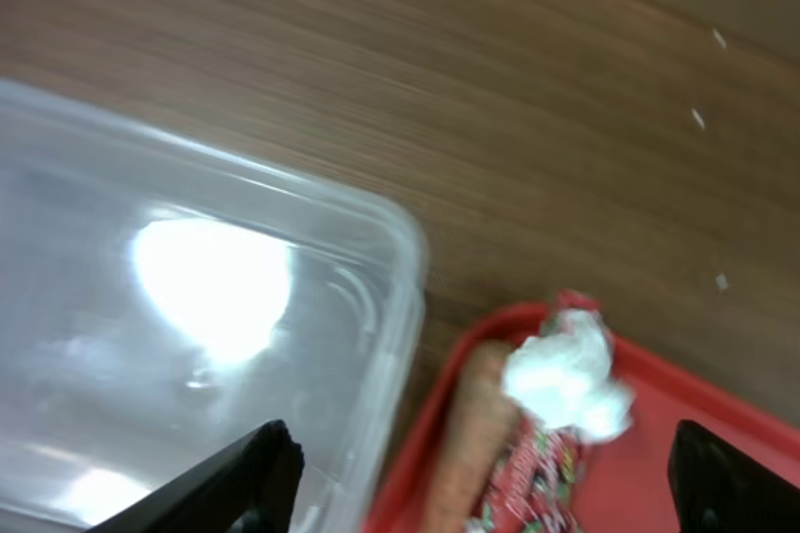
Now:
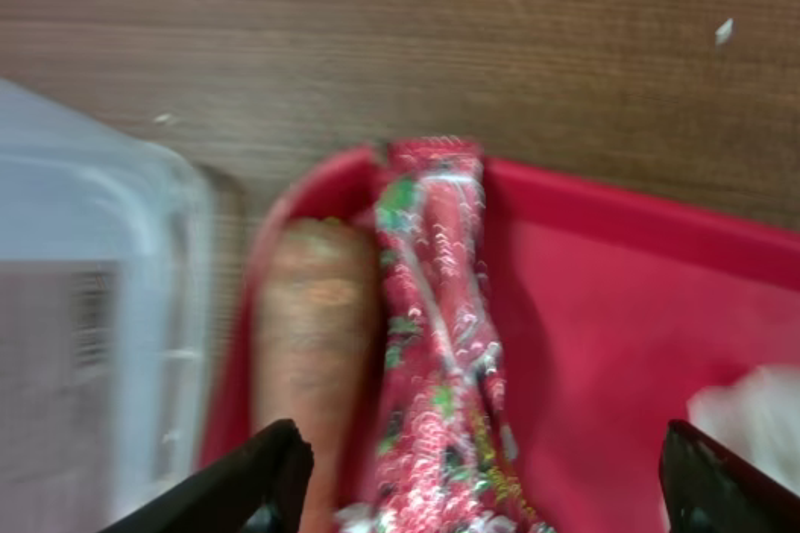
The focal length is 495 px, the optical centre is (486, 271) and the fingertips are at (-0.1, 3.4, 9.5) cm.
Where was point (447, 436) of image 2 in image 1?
[536, 461]
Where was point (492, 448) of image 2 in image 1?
[570, 472]
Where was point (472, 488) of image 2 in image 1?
[548, 495]
